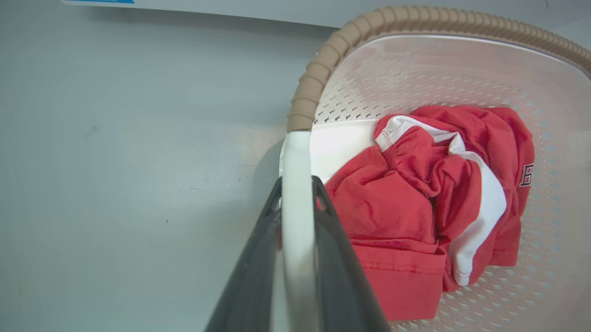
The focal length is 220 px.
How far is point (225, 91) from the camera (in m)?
0.224
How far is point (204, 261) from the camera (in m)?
0.207
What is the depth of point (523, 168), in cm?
21.8
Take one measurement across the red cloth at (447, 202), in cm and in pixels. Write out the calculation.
Physical size: about 16.7 cm
Endpoints: (406, 115), (480, 273)
Apparent size = sqrt((480 - 406)^2 + (273 - 115)^2) = 174 px
